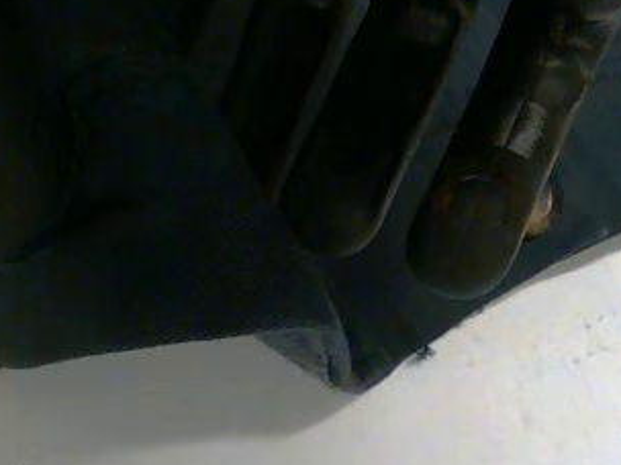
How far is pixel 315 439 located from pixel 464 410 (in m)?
0.040

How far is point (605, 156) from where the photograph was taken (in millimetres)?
248

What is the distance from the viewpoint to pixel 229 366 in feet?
0.495

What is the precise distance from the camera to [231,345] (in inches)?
6.04

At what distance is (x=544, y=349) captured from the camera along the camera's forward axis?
20.1cm

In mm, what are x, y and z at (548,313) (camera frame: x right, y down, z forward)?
(58, 20, 207)

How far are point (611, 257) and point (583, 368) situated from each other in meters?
0.041

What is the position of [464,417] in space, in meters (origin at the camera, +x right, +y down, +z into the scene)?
(0.033, 0.040, 0.177)

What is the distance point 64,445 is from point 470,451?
8.8 cm

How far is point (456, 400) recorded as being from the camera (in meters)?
0.178

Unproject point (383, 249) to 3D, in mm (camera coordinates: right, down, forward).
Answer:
(15, 4, 180)

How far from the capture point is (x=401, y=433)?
0.166m

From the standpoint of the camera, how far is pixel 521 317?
0.202 metres

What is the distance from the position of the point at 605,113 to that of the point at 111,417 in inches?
7.34

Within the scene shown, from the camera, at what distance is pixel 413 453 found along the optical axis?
6.50 inches

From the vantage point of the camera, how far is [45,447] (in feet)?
0.412
